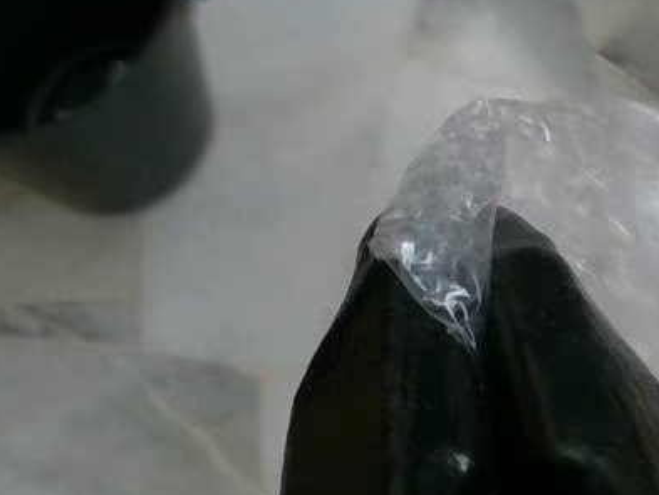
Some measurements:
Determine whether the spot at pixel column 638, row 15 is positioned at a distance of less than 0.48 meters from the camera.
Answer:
no
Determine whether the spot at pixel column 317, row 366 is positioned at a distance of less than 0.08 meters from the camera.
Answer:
yes
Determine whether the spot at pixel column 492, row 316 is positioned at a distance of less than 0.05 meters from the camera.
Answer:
no
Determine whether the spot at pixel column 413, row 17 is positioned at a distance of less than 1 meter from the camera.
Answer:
yes
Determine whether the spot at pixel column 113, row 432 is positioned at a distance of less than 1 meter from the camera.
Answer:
yes
